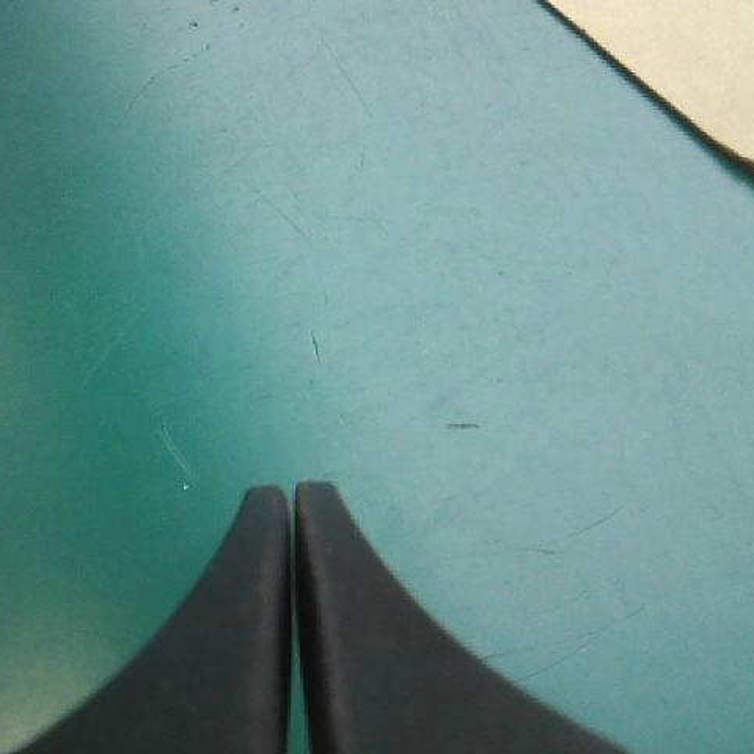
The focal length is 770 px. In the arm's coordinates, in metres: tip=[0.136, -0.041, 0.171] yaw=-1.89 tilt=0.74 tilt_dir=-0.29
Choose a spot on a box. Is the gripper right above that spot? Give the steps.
Box: at (712, 65)
Going straight down, the gripper lands at: (300, 590)
Offset right in the image ≈ 0.142 m
Offset up in the image ≈ 0.163 m
Image right, in the arm's axes = (cos(yaw), sin(yaw)) = (cos(-1.89), sin(-1.89)) = (-0.314, -0.949)
Image up, in the arm's axes = (-sin(yaw), cos(yaw)) = (0.949, -0.314)
Move = offset right · image right + offset up · image up = 0.142 · (-0.314, -0.949) + 0.163 · (0.949, -0.314) = (0.110, -0.186) m
New position = tip + move = (0.136, -0.041) + (0.110, -0.186) = (0.246, -0.227) m
Distance to move = √(0.110² + (-0.186)²) = 0.216 m
Lined up (within 0.02 m)? 0.216 ≥ 0.02, so no
